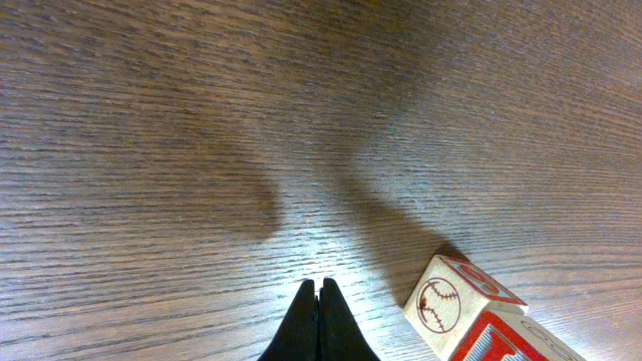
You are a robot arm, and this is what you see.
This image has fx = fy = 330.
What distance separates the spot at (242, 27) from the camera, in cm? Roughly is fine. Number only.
8
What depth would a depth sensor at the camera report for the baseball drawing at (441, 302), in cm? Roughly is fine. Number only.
13
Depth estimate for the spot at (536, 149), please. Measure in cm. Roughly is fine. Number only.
14
